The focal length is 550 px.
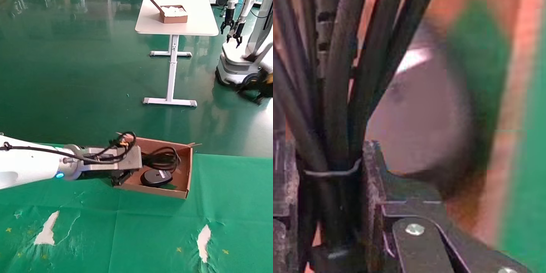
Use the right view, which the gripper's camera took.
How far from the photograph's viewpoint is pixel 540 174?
28.5 centimetres

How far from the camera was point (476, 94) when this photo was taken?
30.4 cm

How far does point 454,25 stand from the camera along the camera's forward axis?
32.5cm

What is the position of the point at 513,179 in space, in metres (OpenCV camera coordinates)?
(0.050, 0.022, 0.289)

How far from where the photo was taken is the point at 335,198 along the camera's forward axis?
0.461 ft

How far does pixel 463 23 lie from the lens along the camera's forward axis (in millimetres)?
323

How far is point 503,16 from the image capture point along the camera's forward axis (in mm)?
315

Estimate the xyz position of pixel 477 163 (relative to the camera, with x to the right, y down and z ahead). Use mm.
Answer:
(33, 14, 289)

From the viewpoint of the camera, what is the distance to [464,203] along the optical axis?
28.7 centimetres

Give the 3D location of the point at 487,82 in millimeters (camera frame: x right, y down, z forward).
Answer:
(39, -28, 305)

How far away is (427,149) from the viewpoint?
0.924 ft

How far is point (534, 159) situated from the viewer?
11.34 inches

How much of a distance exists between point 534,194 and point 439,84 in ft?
0.232
